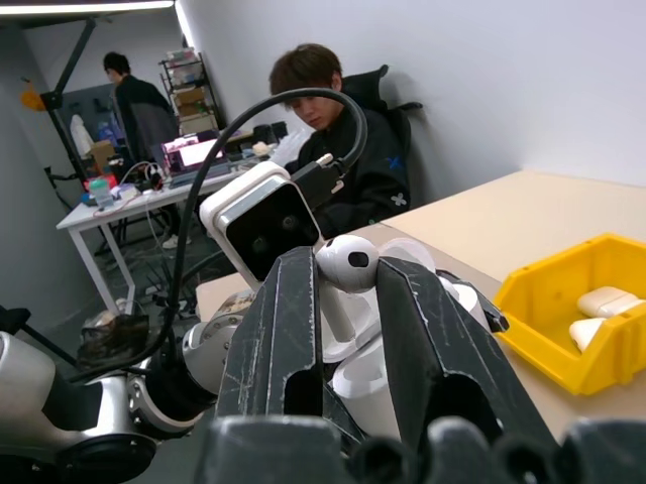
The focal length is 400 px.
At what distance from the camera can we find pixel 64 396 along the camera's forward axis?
0.273m

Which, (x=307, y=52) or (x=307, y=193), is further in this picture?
(x=307, y=52)

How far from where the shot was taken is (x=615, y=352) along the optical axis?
1.051ft

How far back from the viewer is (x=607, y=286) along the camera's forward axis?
1.424 feet

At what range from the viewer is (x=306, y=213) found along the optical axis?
0.198 meters

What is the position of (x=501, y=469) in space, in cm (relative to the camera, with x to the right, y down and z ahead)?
(2.2, 2.8, 4.8)

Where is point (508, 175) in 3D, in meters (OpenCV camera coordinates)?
(0.436, -0.148, 0.909)

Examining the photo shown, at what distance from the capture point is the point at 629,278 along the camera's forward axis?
41.9cm

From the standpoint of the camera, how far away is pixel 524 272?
16.02 inches

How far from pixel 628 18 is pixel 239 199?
0.772m

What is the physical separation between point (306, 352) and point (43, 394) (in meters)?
0.274

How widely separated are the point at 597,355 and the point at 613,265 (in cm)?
17.1

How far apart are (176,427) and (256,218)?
0.659 feet

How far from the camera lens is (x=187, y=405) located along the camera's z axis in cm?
29.3

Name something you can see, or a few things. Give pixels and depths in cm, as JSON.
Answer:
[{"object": "earbuds", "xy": [347, 262], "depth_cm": 9.5}]

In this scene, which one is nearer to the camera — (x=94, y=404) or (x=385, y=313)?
(x=385, y=313)

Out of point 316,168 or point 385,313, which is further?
point 316,168

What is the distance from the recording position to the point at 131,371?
0.304 metres
